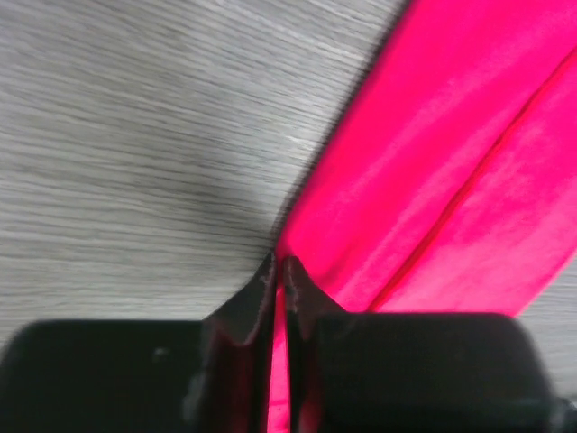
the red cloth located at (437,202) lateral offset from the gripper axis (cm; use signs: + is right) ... 7.1
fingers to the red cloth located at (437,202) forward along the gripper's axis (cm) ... 2.7
